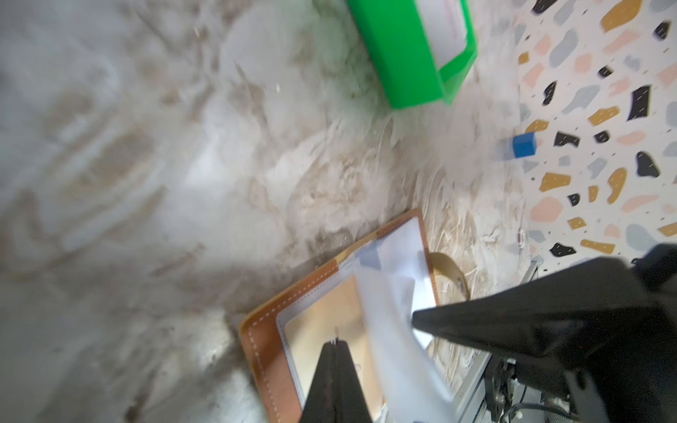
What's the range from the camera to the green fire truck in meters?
not in view
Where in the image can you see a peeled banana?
not found
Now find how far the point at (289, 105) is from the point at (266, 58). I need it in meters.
0.021
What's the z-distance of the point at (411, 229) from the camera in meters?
0.182
